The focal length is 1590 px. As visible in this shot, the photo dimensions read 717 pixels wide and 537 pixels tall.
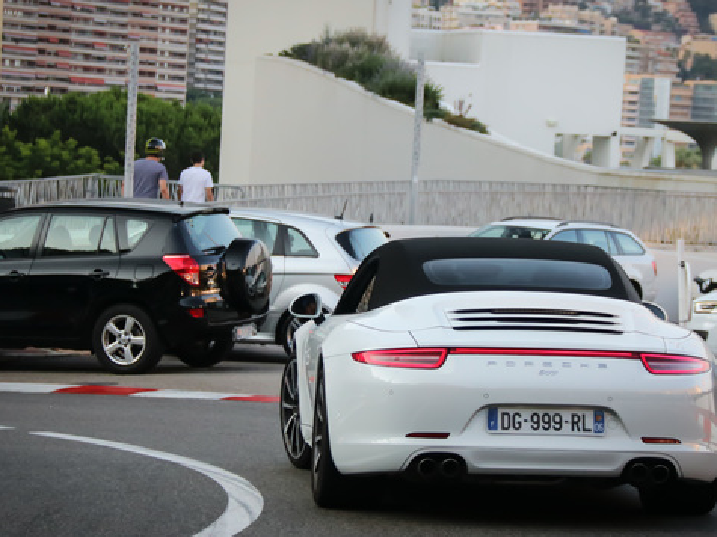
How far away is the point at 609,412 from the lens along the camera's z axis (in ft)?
21.6

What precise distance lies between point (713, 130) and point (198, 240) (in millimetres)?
50697

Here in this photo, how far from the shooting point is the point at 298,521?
22.8ft

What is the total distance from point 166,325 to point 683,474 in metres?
8.51

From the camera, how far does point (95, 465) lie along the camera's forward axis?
8666mm

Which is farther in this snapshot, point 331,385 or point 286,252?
point 286,252

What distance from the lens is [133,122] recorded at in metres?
26.9

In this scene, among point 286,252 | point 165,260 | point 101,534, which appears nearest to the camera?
point 101,534

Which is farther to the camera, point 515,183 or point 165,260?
point 515,183

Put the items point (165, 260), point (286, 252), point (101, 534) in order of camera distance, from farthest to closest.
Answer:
point (286, 252) → point (165, 260) → point (101, 534)

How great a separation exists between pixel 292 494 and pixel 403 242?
141 cm

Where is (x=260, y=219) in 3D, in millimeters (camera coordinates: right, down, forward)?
(-1079, -540, 17575)

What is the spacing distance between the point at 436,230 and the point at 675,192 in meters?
7.57

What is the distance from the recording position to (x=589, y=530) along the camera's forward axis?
22.7 ft

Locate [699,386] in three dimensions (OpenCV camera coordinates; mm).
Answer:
(1458, 507, 6786)

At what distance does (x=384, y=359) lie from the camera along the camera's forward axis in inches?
267

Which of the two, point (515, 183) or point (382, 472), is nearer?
point (382, 472)

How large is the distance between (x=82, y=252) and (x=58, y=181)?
64.8ft

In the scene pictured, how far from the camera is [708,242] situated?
4102cm

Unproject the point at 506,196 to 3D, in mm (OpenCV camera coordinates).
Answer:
(3923, -1902, 42220)

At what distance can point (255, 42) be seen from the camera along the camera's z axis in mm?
71407

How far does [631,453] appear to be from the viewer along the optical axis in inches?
259

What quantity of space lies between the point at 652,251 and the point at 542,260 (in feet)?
90.1
